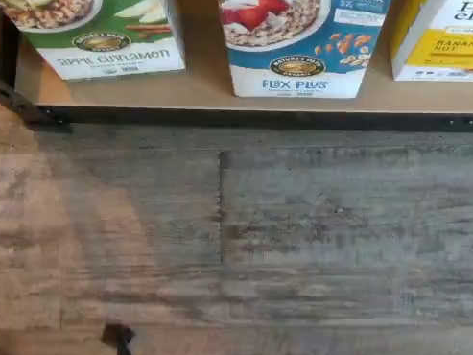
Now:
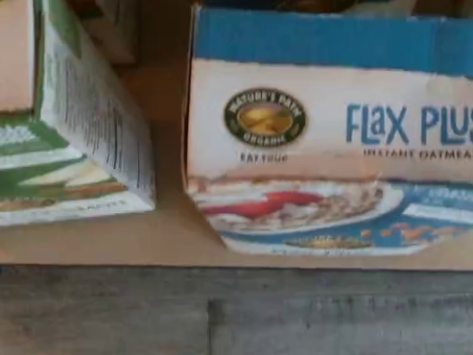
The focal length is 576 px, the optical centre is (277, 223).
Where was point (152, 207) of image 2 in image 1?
[183, 66]
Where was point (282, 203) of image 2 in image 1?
[266, 11]
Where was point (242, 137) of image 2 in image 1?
out of view
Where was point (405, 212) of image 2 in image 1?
[335, 19]
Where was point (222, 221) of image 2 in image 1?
[232, 31]
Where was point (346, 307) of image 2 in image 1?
[316, 156]
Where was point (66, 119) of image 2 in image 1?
out of view
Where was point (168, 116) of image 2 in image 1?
[193, 10]
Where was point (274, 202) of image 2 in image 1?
[262, 9]
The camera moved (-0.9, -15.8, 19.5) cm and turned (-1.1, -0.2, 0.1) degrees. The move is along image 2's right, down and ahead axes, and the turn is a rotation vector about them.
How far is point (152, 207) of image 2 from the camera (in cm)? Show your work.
Same point in image 1: (183, 66)
Lens distortion: small
With the camera's turn undone = (183, 66) rotated by (1.1, 0.2, -0.1) degrees = (184, 54)
Parallax in y = 54 - 207 = -153 px
Pixels from centre = 54 - 223 = -169 px
Depth = (focal length * move down - pixels from centre * move ahead) / parallax = (576 * (-15.8) - (-169) * 19.5) / (-153) = (-9100.8 - (-3295.5)) / (-153) = -5805.3 / (-153) = 37.9 cm
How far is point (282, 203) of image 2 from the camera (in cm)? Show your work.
Same point in image 1: (266, 11)
Lens distortion: small
With the camera's turn undone = (266, 11) rotated by (1.1, 0.2, -0.1) degrees = (268, -2)
Parallax in y = -2 - 203 = -205 px
Pixels from centre = -2 - 223 = -225 px
Depth = (focal length * move down - pixels from centre * move ahead) / parallax = (576 * (-15.8) - (-225) * 19.5) / (-205) = (-9100.8 - (-4387.5)) / (-205) = -4713.3 / (-205) = 23.0 cm
